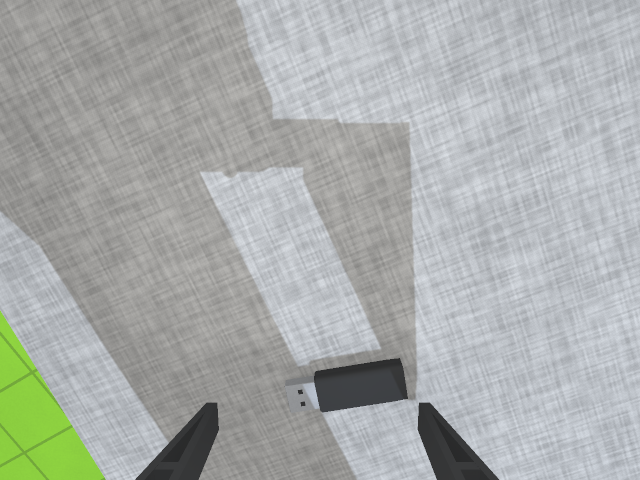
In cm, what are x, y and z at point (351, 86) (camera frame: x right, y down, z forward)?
(1.1, -5.2, 11.3)

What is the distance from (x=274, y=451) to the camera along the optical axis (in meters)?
0.14

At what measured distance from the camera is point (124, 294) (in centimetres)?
12.9

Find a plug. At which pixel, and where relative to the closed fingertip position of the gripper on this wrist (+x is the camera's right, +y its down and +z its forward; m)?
(348,387), offset (0.012, -0.011, 0.000)

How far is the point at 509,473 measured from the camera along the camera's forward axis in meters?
0.14

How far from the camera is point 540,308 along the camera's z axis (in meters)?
0.13

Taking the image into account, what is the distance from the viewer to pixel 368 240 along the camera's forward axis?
12.3 cm

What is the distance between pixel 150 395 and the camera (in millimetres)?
137

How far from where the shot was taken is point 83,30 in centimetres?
11.1

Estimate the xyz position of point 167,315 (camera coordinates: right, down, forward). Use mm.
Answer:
(-60, 30, 130)

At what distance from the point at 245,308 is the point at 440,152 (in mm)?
93

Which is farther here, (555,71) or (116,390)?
(116,390)

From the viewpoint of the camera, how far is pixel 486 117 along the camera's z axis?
0.11 meters

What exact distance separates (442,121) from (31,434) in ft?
0.69

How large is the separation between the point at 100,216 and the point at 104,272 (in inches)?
0.85

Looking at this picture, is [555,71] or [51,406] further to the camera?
[51,406]

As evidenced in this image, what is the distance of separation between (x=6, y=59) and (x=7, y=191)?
45mm
